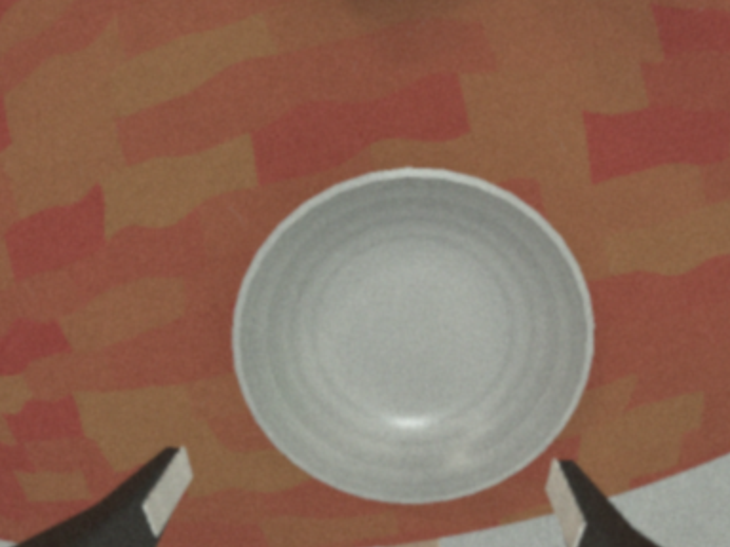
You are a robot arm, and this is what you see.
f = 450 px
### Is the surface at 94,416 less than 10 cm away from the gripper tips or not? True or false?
false

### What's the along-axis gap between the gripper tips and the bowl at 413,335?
10 cm

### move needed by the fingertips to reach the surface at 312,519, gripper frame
4 cm to the left, then 13 cm down, then 11 cm forward

